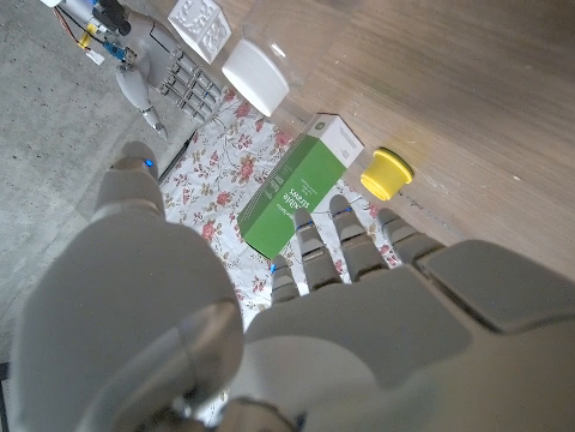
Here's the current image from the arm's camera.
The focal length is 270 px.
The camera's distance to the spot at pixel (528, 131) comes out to 15.1 cm.
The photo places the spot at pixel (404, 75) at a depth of 18.8 cm.
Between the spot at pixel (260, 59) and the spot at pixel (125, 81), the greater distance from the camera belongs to the spot at pixel (125, 81).
